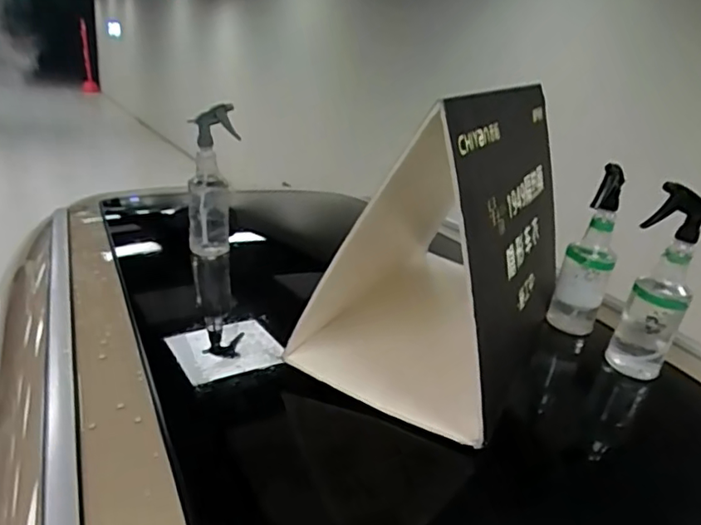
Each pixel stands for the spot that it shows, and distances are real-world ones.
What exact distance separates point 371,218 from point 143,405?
14.84 inches

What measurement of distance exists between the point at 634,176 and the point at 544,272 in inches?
73.06

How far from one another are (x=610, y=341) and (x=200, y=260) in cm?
81.2

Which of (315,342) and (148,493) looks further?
(315,342)

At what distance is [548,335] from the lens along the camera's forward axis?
1.153 metres

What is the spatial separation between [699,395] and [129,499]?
895mm

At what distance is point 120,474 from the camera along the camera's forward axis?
66.7cm

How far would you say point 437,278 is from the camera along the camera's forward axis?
1.300 meters

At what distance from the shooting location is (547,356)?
1.169 m

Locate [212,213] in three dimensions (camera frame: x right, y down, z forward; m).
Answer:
(-0.295, -0.104, 1.233)

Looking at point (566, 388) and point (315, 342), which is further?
point (566, 388)

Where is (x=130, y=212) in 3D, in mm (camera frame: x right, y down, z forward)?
(-690, -158, 1816)

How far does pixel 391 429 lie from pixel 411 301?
502 mm

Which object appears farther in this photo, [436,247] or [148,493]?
[436,247]

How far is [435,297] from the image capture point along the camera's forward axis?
1317 millimetres

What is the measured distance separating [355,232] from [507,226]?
246 millimetres

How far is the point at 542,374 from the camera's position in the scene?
1141 millimetres

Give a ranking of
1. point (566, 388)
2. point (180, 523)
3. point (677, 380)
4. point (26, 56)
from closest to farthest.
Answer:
point (180, 523) < point (677, 380) < point (566, 388) < point (26, 56)

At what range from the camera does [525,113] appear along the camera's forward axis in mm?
1015

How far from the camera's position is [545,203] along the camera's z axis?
1.143 m

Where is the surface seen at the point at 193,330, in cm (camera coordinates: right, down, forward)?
(-49.1, 21.2, 181.2)

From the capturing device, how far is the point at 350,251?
2.479 ft

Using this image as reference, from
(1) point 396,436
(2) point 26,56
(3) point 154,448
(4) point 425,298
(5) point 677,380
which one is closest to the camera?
(3) point 154,448
